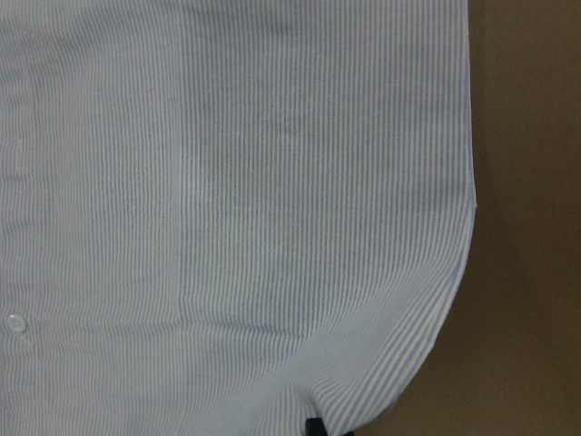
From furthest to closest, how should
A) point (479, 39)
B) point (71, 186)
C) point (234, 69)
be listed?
1. point (71, 186)
2. point (234, 69)
3. point (479, 39)

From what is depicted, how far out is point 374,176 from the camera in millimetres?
212

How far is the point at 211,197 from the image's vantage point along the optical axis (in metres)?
0.232

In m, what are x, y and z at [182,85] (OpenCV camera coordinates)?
(-0.061, -0.072, 0.232)

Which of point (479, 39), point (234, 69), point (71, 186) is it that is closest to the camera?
point (479, 39)

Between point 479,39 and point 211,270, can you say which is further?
point 211,270

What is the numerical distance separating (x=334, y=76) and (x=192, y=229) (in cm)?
11.2

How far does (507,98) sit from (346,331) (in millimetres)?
136

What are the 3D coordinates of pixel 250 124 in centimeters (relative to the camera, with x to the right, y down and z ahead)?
(-2.2, -4.9, 22.5)

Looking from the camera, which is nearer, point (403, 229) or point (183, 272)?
point (403, 229)

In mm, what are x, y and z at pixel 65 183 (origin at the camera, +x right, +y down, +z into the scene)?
(-135, -20, 251)

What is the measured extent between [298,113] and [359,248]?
77 millimetres

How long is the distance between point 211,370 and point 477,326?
143mm

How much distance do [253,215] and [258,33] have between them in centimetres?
9.7

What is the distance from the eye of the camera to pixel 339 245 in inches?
8.57

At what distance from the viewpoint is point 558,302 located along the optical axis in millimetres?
198

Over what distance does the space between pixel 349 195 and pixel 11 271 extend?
0.215 m

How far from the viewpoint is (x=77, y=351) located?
0.254 metres

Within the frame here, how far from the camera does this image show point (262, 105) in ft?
0.731

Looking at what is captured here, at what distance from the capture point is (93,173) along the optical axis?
0.247 m

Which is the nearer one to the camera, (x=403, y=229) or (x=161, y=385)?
(x=403, y=229)

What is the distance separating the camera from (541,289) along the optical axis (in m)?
0.200

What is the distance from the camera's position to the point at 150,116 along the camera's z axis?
237 mm
